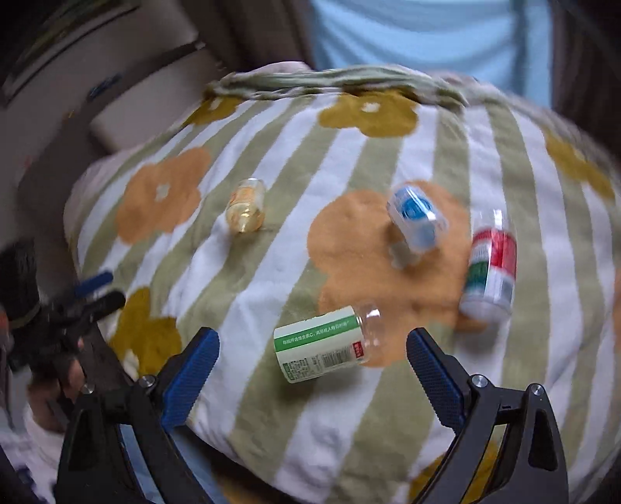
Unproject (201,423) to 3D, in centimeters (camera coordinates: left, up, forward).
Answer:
(14.4, -21.0, 23.8)

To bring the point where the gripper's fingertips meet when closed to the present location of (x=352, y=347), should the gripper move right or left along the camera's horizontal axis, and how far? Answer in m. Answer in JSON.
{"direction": "right", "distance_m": 0.037}

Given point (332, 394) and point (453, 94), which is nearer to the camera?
point (332, 394)

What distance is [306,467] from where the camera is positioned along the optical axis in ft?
0.63

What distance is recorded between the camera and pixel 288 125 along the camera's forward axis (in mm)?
507

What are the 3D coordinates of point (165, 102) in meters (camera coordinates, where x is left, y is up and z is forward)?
(0.597, 0.671, 0.673)

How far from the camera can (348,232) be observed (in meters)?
0.33

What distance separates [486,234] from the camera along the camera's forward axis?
0.21 m

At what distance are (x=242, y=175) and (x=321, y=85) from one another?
1.352ft

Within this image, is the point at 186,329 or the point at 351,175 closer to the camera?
the point at 186,329

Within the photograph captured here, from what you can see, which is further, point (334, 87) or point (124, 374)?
point (334, 87)

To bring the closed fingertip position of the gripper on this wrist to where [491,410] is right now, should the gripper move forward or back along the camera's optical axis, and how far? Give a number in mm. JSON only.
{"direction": "back", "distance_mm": 83}

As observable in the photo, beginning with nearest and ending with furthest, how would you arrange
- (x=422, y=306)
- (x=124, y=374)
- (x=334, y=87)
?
(x=422, y=306) → (x=124, y=374) → (x=334, y=87)

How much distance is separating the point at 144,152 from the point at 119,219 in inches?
10.24

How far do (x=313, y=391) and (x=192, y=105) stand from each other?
1057 mm

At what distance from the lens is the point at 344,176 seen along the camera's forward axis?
0.39 metres

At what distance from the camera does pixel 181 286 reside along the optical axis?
35.1 cm

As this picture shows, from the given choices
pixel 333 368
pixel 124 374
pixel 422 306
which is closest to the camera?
pixel 333 368

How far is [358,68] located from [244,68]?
0.63 meters

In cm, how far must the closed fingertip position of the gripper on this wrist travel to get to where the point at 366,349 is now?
10.3

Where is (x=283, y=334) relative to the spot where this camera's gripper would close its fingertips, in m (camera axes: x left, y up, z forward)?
(0.027, -0.031, 0.092)

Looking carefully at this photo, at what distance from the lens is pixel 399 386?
21.4 centimetres

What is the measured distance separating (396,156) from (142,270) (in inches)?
21.11

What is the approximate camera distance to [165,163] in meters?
0.51

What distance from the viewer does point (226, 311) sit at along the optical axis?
30.0cm

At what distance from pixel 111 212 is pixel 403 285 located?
2.132 feet

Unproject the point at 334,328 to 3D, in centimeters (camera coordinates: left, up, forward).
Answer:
(-2.2, -5.9, 21.3)
